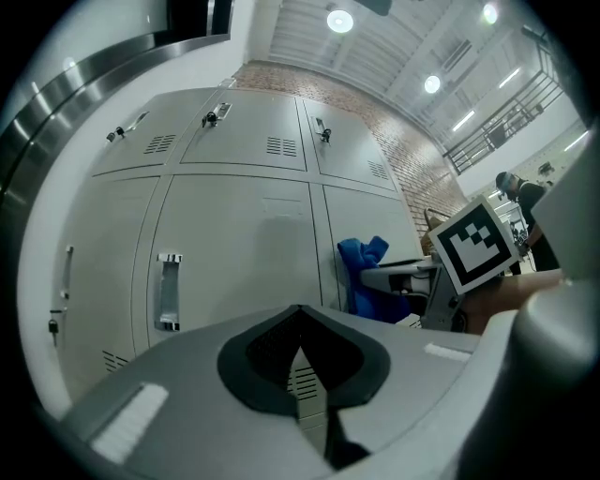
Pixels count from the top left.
Estimate depth: the spot at pixel (269, 174). Measure in centimetres. Digits only.
25.4

what is distance of the spot at pixel (337, 297) to the camera
Measure in centimetres. Digits only.
21.4

What distance separates the spot at pixel (362, 144) from the camera, in centimetres? Digits only.
40.9

